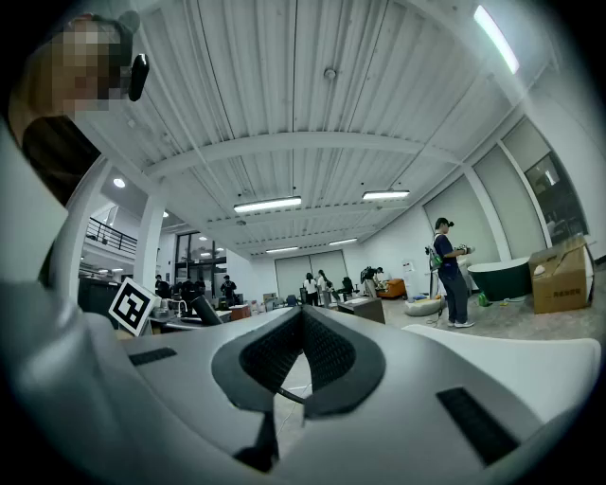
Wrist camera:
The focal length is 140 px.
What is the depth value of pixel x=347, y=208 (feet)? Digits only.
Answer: 11.4
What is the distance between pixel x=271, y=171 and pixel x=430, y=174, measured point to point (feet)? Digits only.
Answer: 11.7
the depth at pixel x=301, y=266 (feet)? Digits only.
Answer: 20.0
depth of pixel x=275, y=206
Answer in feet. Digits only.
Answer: 7.9
